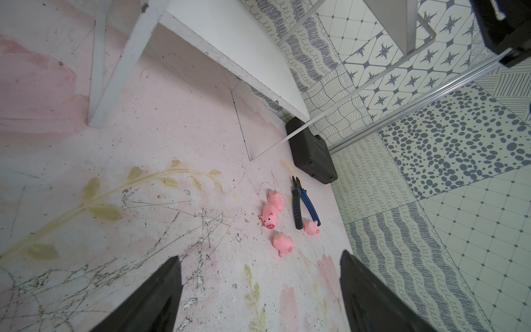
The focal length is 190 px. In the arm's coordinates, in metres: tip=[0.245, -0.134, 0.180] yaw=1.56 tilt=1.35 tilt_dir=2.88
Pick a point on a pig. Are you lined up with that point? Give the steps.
Pig: at (283, 242)
Spot straight below the gripper: (131, 308)
Error right in the image: about 0.217 m
Error up in the image: about 0.115 m
Image right, in the arm's axes = (cos(yaw), sin(yaw)) = (cos(1.56), sin(1.56)) = (0.011, 1.000)
Image up, in the arm's axes = (-sin(yaw), cos(yaw)) = (-1.000, 0.011)
Move = error right * image right + error up * image up = 0.217 * (0.011, 1.000) + 0.115 * (-1.000, 0.011) = (-0.113, 0.218) m
Target = tip + move = (0.245, -0.134) + (-0.113, 0.218) = (0.132, 0.084) m
Length of the move = sqrt((-0.113)^2 + 0.218^2) = 0.246 m
Lined up (within 0.02 m)? 0.246 >= 0.02, so no
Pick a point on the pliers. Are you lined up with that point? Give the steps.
Pliers: at (299, 192)
Spot straight below the gripper: (131, 308)
Error right in the image: about 0.308 m
Error up in the image: about 0.270 m
Image right, in the arm's axes = (cos(yaw), sin(yaw)) = (cos(1.56), sin(1.56)) = (0.011, 1.000)
Image up, in the arm's axes = (-sin(yaw), cos(yaw)) = (-1.000, 0.011)
Move = error right * image right + error up * image up = 0.308 * (0.011, 1.000) + 0.270 * (-1.000, 0.011) = (-0.267, 0.311) m
Target = tip + move = (0.245, -0.134) + (-0.267, 0.311) = (-0.022, 0.177) m
Length of the move = sqrt((-0.267)^2 + 0.311^2) = 0.410 m
Lined up (within 0.02 m)? 0.410 >= 0.02, so no
